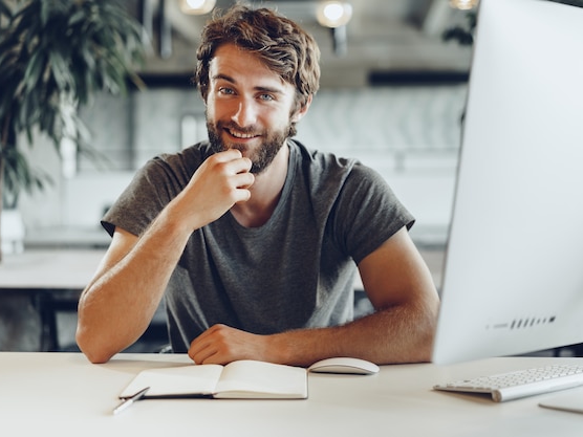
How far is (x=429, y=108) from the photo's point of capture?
28.7ft

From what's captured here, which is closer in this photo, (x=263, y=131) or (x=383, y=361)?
(x=383, y=361)

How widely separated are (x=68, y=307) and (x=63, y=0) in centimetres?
130

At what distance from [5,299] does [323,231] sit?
1451 millimetres

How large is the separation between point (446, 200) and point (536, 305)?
7583 mm

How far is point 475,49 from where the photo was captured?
68 centimetres

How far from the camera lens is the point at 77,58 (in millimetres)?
2829

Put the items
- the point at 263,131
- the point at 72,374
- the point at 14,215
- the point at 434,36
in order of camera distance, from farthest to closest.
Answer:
1. the point at 434,36
2. the point at 14,215
3. the point at 263,131
4. the point at 72,374

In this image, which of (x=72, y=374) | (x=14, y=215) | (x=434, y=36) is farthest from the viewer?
(x=434, y=36)

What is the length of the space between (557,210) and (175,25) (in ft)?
22.5

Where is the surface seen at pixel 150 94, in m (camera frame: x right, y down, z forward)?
(-1.83, -1.61, 8.94)

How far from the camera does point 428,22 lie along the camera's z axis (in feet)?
25.4

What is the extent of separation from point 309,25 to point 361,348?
6.88m

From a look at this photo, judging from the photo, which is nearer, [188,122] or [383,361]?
[383,361]

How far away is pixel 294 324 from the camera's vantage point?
1.55m

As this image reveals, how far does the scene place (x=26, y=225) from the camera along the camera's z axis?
238 inches

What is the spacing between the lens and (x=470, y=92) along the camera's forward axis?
686mm

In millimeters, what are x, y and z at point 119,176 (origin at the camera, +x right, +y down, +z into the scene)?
(-2101, -511, 8384)

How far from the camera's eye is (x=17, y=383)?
1.08m

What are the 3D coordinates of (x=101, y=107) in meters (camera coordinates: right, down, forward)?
(-2.47, -1.44, 8.93)

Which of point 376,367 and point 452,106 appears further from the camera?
point 452,106

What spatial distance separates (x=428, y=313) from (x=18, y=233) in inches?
173

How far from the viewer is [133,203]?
1.48 m
